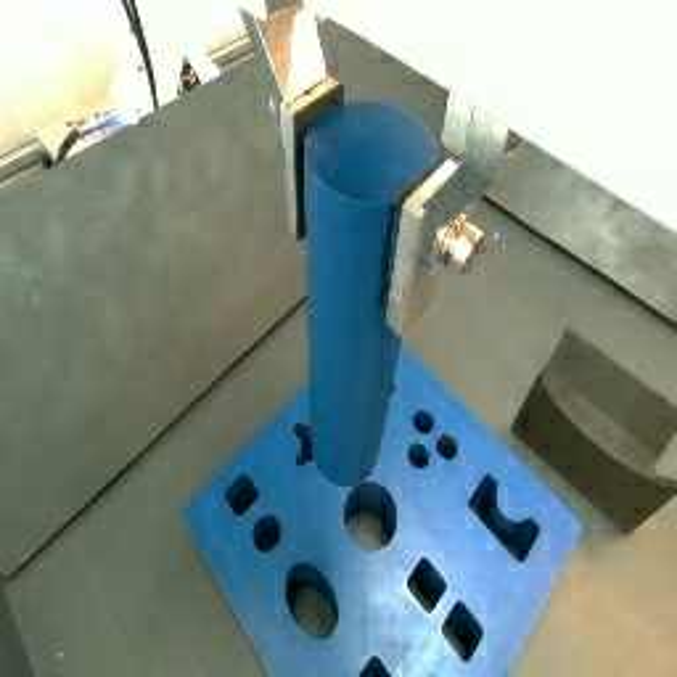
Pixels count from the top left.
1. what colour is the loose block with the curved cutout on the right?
Dark grey-brown
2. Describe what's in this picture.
A metal gripper holds a blue cylinder above a blue plate with variously shaped holes, with a dark block with a curved cutout lying to the right on a grey surface.
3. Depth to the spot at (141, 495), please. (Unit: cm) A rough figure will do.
39 cm
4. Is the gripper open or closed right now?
It's closed around a cylinder, with a jaw on either side of it.
